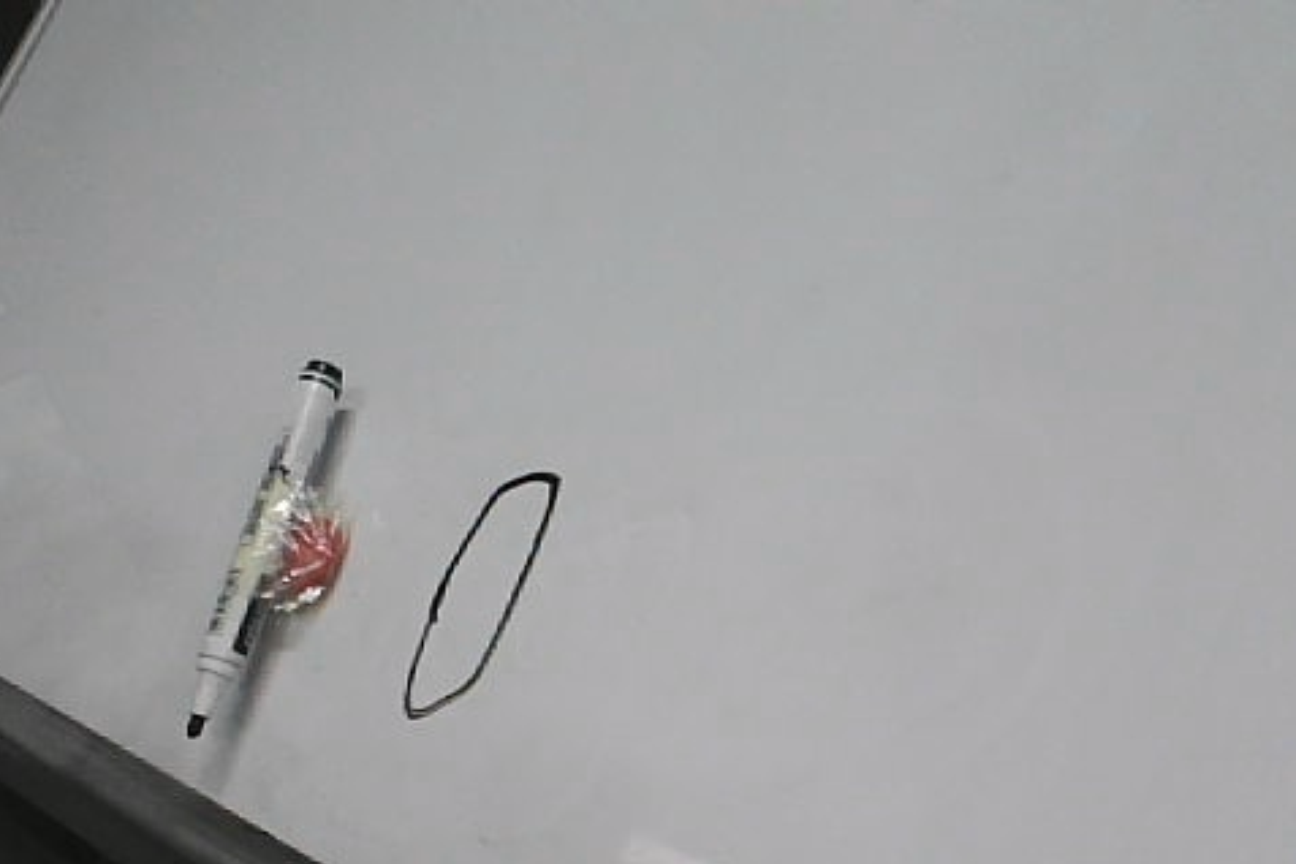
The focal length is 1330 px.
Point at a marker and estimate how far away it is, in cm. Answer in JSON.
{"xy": [240, 609], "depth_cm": 44.4}
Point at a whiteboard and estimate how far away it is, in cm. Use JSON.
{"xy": [1001, 379], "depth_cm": 33.2}
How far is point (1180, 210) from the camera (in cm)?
31.9
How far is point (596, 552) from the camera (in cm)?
38.9
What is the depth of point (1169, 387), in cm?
30.6
